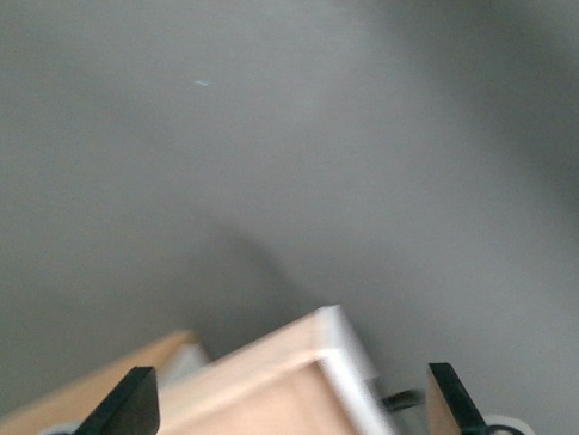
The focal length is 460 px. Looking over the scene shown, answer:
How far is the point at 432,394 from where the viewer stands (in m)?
0.14

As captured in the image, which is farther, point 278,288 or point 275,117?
point 278,288

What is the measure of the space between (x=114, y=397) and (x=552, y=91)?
44.4 cm

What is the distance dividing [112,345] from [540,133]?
0.49 meters

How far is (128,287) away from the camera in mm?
503

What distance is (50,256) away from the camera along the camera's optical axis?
1.663 feet

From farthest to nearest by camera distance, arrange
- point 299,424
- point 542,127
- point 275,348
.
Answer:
point 542,127, point 299,424, point 275,348

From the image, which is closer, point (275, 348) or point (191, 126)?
point (275, 348)

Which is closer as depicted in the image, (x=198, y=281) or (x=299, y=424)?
(x=299, y=424)

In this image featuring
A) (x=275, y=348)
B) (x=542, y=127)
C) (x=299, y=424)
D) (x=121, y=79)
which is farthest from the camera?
(x=121, y=79)

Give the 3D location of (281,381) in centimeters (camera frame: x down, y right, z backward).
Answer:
(13.0, -0.6, -36.7)

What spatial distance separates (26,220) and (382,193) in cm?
37.1

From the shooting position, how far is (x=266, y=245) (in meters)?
0.48

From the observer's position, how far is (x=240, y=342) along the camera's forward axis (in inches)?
19.63

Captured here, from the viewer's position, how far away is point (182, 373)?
45.3 cm

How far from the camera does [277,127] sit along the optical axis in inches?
17.88

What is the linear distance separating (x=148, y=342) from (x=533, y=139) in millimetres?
447

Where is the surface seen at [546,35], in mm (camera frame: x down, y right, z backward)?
(-168, 237, -409)

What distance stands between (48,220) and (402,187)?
1.206ft

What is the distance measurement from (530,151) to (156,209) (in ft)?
1.23

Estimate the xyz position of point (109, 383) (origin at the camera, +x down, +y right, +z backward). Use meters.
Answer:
(0.152, -0.164, -0.434)

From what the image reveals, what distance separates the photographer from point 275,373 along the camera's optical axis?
317 mm

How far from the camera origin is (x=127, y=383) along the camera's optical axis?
5.57 inches
